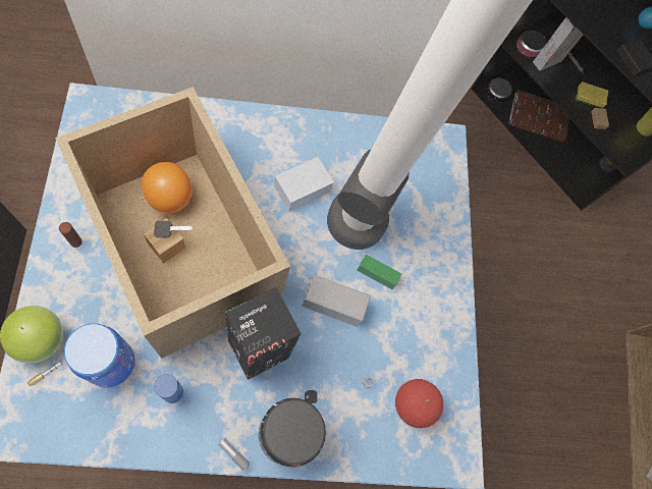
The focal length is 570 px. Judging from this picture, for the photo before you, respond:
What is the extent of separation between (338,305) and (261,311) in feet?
0.630

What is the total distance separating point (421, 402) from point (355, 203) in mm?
295

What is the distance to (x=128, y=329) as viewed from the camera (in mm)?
843

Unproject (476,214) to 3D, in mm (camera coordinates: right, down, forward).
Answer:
(497, -99, 1918)

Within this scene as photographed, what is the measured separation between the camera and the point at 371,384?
33.86 inches

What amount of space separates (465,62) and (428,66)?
41mm

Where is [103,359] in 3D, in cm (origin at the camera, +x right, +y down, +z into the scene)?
(-28.3, 14.6, 71.4)

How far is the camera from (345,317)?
866 mm

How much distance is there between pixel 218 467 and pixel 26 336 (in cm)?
31.7

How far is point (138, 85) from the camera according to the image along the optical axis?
3.792ft

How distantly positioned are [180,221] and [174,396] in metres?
0.285

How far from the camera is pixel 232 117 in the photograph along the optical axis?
3.261 ft

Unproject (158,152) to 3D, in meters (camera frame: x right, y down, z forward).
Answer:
(-0.264, -0.145, 0.888)

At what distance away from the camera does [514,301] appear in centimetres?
183.0

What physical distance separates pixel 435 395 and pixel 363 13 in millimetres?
621

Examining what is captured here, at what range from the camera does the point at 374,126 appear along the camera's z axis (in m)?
1.028

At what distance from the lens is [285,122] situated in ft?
3.298

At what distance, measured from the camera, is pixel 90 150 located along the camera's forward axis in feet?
2.601
